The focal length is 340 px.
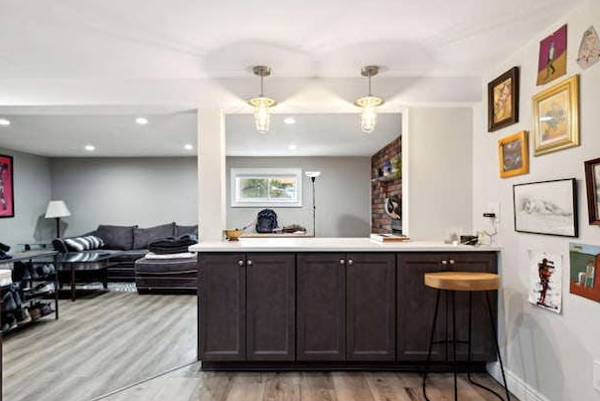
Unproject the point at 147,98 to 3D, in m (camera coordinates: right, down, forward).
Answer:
(-1.21, -0.82, 2.75)

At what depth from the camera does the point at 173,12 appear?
178cm

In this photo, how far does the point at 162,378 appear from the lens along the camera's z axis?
7.75 ft

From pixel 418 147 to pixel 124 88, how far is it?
238cm

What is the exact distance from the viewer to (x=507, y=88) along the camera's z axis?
225 centimetres

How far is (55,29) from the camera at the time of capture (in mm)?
1937

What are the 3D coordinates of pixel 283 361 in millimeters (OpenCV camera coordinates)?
(-116, 1134, 2428)

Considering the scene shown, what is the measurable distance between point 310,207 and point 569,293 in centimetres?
529

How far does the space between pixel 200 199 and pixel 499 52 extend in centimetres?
234

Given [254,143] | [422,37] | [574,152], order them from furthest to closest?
[254,143] → [422,37] → [574,152]

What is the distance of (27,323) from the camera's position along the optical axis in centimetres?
348

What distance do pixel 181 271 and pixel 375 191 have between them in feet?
12.4

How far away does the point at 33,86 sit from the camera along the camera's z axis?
2.71 meters

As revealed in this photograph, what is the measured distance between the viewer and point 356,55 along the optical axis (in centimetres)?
229

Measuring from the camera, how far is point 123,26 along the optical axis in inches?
75.2

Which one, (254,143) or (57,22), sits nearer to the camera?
(57,22)

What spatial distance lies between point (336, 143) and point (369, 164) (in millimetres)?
1611

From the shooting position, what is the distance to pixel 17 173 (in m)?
5.87

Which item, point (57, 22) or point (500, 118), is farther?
point (500, 118)

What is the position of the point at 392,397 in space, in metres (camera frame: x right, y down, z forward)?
(0.57, 1.21, 2.11)

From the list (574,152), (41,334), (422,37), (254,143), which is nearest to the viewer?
(574,152)

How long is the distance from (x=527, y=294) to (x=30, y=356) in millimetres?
3645

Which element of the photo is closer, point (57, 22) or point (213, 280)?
point (57, 22)
